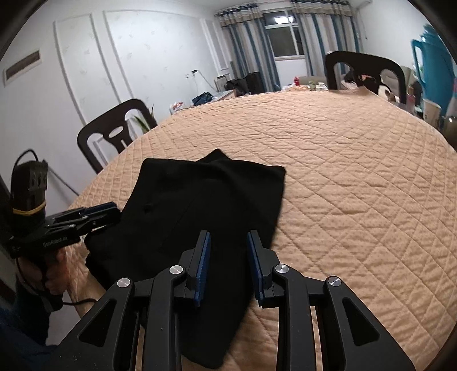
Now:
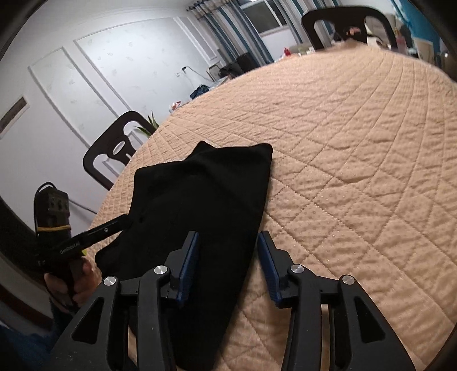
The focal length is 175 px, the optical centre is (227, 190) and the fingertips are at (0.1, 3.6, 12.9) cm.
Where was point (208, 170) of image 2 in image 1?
[229, 177]
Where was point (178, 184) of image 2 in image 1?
[195, 183]
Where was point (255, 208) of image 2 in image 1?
[271, 221]
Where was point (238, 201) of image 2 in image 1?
[256, 211]
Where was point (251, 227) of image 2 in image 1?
[265, 237]
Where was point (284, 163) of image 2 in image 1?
[294, 187]
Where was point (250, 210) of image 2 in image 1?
[267, 221]
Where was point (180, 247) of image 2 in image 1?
[194, 246]
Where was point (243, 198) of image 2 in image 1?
[261, 209]
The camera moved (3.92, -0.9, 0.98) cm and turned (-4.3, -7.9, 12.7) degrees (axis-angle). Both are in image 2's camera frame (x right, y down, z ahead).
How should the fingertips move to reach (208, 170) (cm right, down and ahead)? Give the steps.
Same point in image 1: (229, 177)
Lens distortion: small
With the camera's turn undone = (229, 177) rotated by (4.3, 7.9, -12.7) degrees = (249, 161)
Shift in x = 249 - 208 = 41 px
Pixels from centre = 249 - 227 = 22 px
Depth = (focal length · move right - pixels from centre · move ahead) / shift = (175 · 3.92 - 22 · 0.98) / 41 = (686 - 21.56) / 41 = 664.44 / 41 = 16.2 cm
Right of the camera = (x - centre x) · depth / focal length = (208 - 227) · 16.2 / 175 = -1.8 cm
Down from the camera = (y - centre y) · depth / focal length = (170 - 190) · 16.2 / 175 = -1.9 cm
Offset = (right, down, depth) - fingertips = (-1.8, -1.9, 16.2) - (0.1, 3.6, 12.9) = (-1.9, -5.5, 3.3) cm
Would the fingertips close on that exact spot? no
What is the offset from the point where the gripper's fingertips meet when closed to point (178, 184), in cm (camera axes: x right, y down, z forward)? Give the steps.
Same point in image 1: (195, 183)
Lens distortion: small
With the camera's turn undone = (195, 183) rotated by (4.3, 7.9, -12.7) degrees = (217, 175)
Shift in x = 217 - 178 = 39 px
Pixels from centre = 217 - 227 = -10 px
Depth = (focal length · move right - pixels from centre · move ahead) / shift = (175 · 3.92 - (-10) · 0.98) / 39 = (686 - (-9.8)) / 39 = 695.8 / 39 = 17.8 cm
Right of the camera = (x - centre x) · depth / focal length = (178 - 227) · 17.8 / 175 = -5.0 cm
Down from the camera = (y - centre y) · depth / focal length = (184 - 190) · 17.8 / 175 = -0.6 cm
Offset = (right, down, depth) - fingertips = (-5.0, -0.6, 17.8) - (0.1, 3.6, 12.9) = (-5.1, -4.2, 4.9) cm
Would the fingertips close on that exact spot? no
